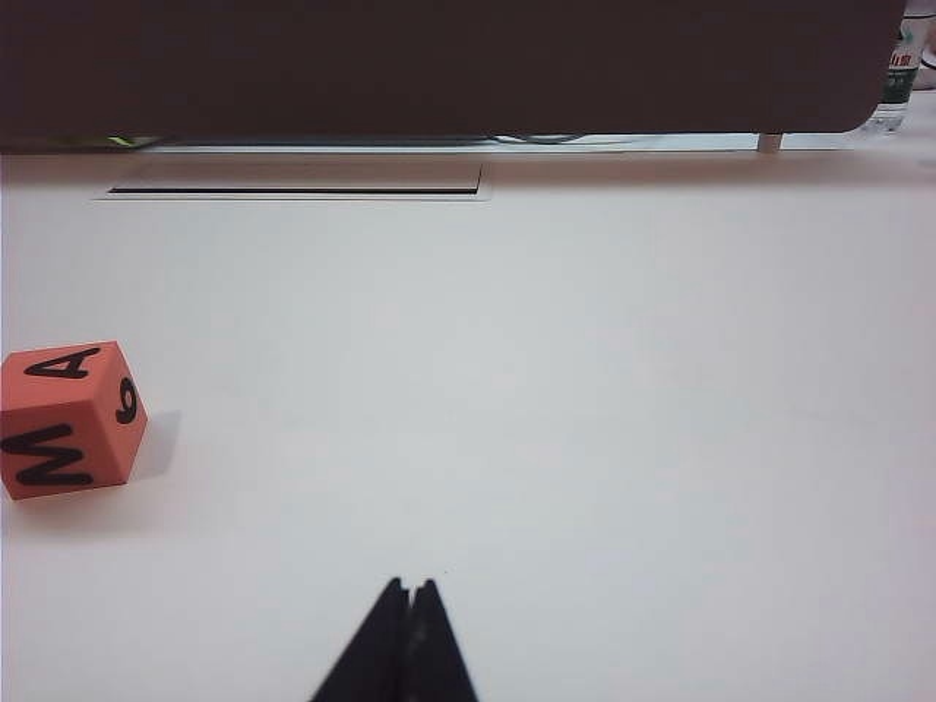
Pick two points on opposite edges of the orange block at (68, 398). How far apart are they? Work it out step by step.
True span ≈ 6.8 cm
Endpoints: (62, 347), (79, 491)
Span in the image = √((79 - 62)² + (491 - 347)²) = 145 px
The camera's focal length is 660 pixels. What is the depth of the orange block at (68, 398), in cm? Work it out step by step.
Depth = focal length · true span / span in the image = 660 · 6.8 / 145 = 31.0 cm
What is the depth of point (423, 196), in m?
0.624
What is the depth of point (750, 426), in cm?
33.0
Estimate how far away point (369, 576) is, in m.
0.261
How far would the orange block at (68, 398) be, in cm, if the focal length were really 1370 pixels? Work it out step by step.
Depth = focal length · true span / span in the image = 1370 · 6.8 / 145 = 64.2 cm
